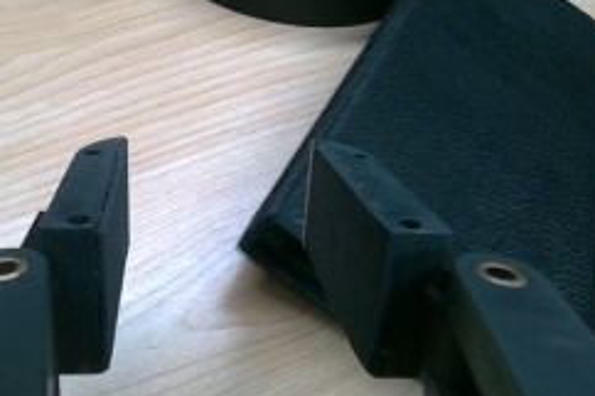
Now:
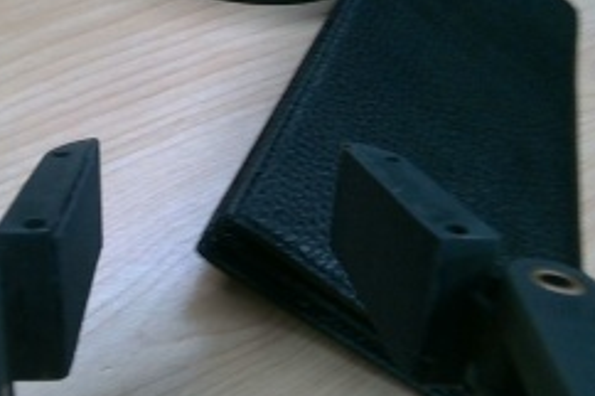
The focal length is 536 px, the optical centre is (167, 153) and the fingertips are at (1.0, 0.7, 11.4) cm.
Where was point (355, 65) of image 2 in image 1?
[392, 86]
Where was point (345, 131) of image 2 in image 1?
[381, 146]
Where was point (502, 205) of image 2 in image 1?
[530, 223]
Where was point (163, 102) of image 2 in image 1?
[211, 113]
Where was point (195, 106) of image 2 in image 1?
[241, 118]
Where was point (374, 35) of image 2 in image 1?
[412, 59]
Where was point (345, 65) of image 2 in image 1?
[383, 85]
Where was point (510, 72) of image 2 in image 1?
[545, 98]
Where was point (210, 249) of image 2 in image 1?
[251, 247]
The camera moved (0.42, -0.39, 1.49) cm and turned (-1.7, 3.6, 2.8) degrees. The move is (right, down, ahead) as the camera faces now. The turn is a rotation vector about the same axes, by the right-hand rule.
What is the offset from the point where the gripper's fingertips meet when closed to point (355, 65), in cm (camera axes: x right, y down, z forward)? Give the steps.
In image 1: (392, 86)
Lens distortion: small
With the camera's turn undone = (392, 86) rotated by (1.7, -3.6, -2.8) degrees = (350, 62)
Shift in x = 350 - 355 = -5 px, too small to triangulate
Estimated depth: about 16.7 cm
Right of the camera = (x - centre x) * depth / focal length = (355 - 167) * 16.7 / 536 = 5.9 cm
Down from the camera = (y - centre y) * depth / focal length = (65 - 153) * 16.7 / 536 = -2.7 cm
Offset = (right, down, depth) - fingertips = (5.9, -2.7, 16.7) - (1.0, 0.7, 11.4) = (4.9, -3.4, 5.3) cm
Is that point where the fingertips would close? no
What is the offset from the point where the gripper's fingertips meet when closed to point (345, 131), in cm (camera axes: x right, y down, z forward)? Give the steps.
In image 1: (381, 146)
Lens distortion: small, but the shift is too small to rely on once the turn is undone
Estimated depth: about 14.8 cm
Right of the camera = (x - centre x) * depth / focal length = (345 - 167) * 14.8 / 536 = 4.9 cm
Down from the camera = (y - centre y) * depth / focal length = (131 - 153) * 14.8 / 536 = -0.6 cm
Offset = (right, down, depth) - fingertips = (4.9, -0.6, 14.8) - (1.0, 0.7, 11.4) = (3.9, -1.3, 3.4) cm
Is that point where the fingertips would close? no
